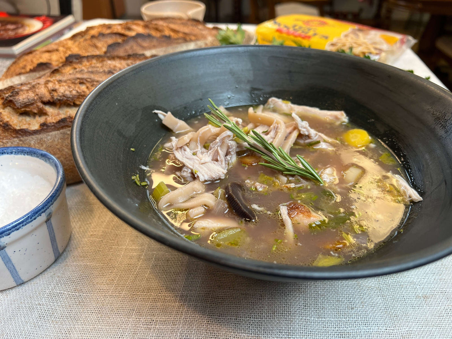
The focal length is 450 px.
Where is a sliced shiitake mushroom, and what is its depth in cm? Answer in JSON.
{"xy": [238, 201], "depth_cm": 30.6}
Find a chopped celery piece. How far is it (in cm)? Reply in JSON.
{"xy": [229, 237], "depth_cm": 29.1}
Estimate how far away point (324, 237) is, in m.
0.293
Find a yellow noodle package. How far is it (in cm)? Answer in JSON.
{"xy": [334, 36], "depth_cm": 56.2}
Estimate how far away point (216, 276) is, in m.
0.301
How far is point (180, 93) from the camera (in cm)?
39.3
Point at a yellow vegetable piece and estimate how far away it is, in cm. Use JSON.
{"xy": [356, 138], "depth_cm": 37.4}
